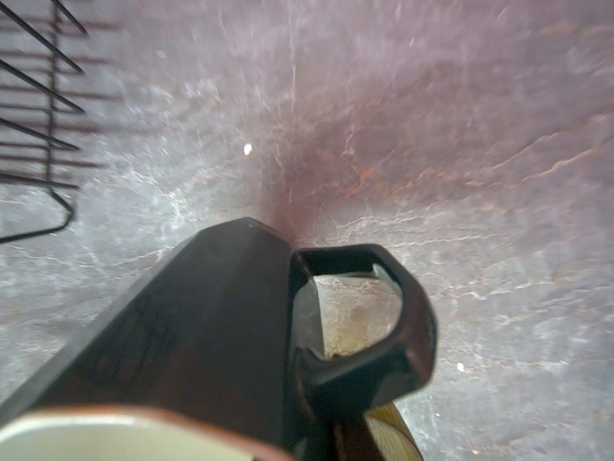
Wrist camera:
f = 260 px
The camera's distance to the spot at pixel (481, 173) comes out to 20 cm.
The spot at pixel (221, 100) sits 21 cm from the camera.
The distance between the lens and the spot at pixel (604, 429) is 20 cm.
